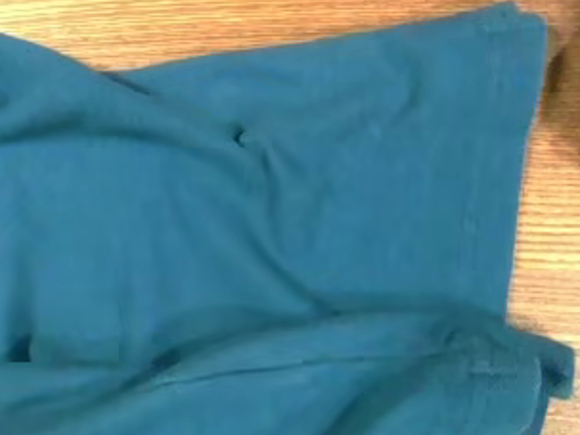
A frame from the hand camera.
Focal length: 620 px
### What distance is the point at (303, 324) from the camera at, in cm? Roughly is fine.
Approx. 27 centimetres

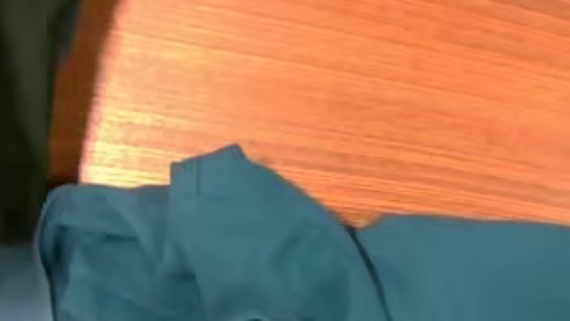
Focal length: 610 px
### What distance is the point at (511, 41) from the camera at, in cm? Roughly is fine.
Approx. 41 centimetres

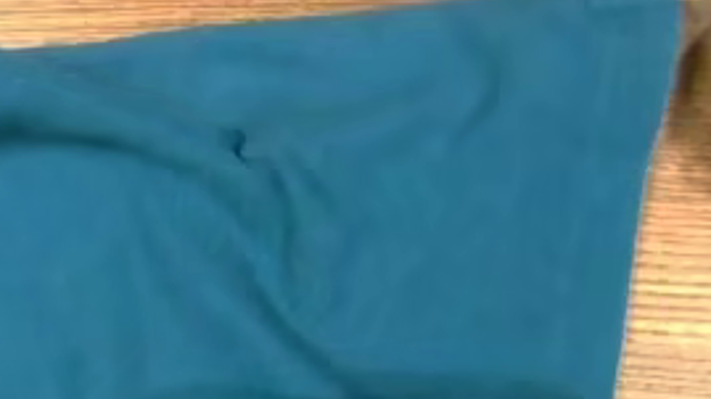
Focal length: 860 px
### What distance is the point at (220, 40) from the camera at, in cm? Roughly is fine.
Approx. 30 centimetres

